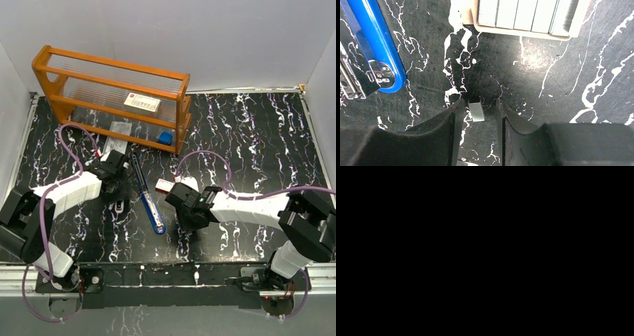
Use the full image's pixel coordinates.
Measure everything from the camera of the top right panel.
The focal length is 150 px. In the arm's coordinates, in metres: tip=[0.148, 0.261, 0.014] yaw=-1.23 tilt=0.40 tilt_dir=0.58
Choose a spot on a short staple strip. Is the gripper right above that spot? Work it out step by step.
Short staple strip: at (476, 111)
Spot straight below the gripper: (479, 102)
Offset right in the picture ≈ -0.002 m
Offset up in the picture ≈ -0.010 m
Picture right, in the arm's axes = (cos(yaw), sin(yaw)) = (cos(-1.23), sin(-1.23)) = (0.334, -0.942)
Picture up, in the arm's axes = (-sin(yaw), cos(yaw)) = (0.942, 0.334)
Move = offset right · picture right + offset up · picture up = -0.002 · (0.334, -0.942) + (-0.010) · (0.942, 0.334) = (-0.010, -0.001) m
New position = tip + move = (0.148, 0.261) + (-0.010, -0.001) = (0.138, 0.260) m
Length of the move = √((-0.010)² + (-0.001)²) = 0.010 m
Lined up (within 0.02 m)? 0.010 < 0.02, so yes
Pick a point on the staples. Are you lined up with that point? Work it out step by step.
Staples: at (524, 14)
Spot straight below the gripper: (479, 102)
Offset right in the picture ≈ 0.035 m
Offset up in the picture ≈ 0.080 m
Picture right, in the arm's axes = (cos(yaw), sin(yaw)) = (cos(-1.23), sin(-1.23)) = (0.334, -0.942)
Picture up, in the arm's axes = (-sin(yaw), cos(yaw)) = (0.942, 0.334)
Move = offset right · picture right + offset up · picture up = 0.035 · (0.334, -0.942) + 0.080 · (0.942, 0.334) = (0.087, -0.006) m
New position = tip + move = (0.148, 0.261) + (0.087, -0.006) = (0.235, 0.255) m
Length of the move = √(0.087² + (-0.006)²) = 0.087 m
Lined up (within 0.02 m)? 0.087 ≥ 0.02, so no
